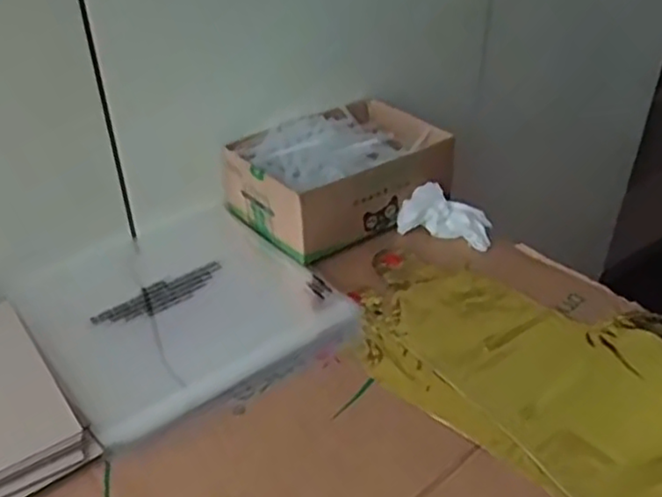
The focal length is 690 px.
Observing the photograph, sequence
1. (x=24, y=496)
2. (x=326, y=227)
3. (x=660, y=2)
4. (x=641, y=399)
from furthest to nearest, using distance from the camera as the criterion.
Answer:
(x=660, y=2), (x=326, y=227), (x=641, y=399), (x=24, y=496)

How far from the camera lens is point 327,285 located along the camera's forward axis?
0.566 meters

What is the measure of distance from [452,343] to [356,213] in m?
0.153

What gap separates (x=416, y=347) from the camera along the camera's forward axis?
1.690 feet

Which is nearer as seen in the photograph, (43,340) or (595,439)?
(595,439)

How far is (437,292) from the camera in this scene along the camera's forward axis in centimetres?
56.5

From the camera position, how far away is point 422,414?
462mm

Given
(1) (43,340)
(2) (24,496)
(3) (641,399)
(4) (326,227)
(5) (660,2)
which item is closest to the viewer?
(2) (24,496)

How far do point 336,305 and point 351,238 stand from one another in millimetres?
84

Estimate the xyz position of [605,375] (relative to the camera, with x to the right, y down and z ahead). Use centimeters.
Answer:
(19.3, 8.9, 48.1)

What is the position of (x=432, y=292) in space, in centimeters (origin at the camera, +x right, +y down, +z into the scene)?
(8.3, 3.6, 56.4)

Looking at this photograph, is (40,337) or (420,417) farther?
(40,337)

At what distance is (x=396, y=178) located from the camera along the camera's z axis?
0.617 metres

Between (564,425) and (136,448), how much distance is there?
0.924 feet

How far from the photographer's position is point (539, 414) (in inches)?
18.06

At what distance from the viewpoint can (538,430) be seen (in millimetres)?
449

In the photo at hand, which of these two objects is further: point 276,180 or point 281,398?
point 276,180

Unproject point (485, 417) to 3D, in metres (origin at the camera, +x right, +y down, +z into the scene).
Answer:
(0.103, 0.113, 0.459)

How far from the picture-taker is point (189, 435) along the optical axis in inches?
17.85

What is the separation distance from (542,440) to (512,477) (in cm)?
3.7

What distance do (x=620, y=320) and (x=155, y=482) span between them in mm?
363

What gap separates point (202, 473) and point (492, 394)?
20.2 cm

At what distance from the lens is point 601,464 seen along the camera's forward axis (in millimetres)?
431
